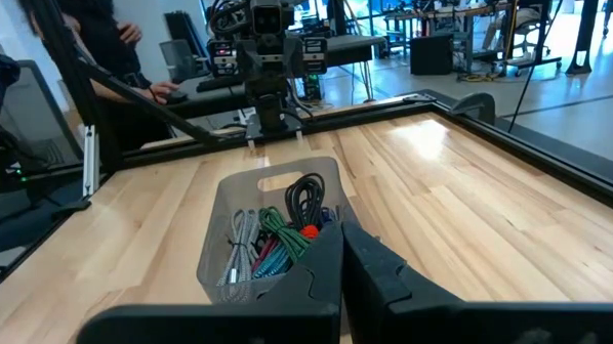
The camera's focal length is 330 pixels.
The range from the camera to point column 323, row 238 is 0.091 m.
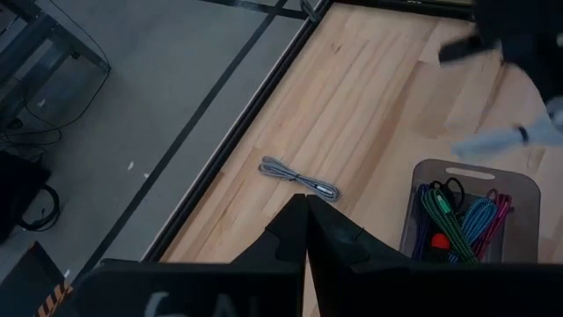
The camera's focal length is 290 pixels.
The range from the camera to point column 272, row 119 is 0.602 m.
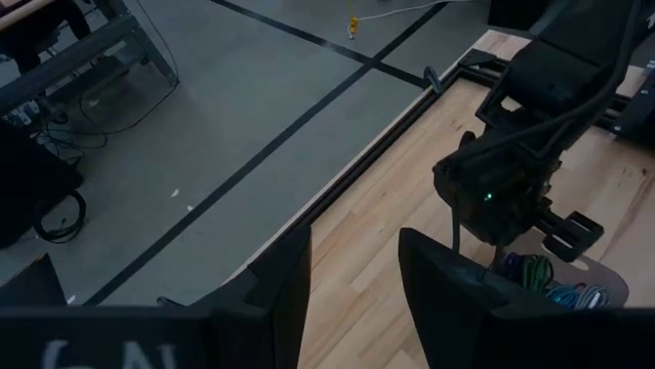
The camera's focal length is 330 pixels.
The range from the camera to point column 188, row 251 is 1.662 m.
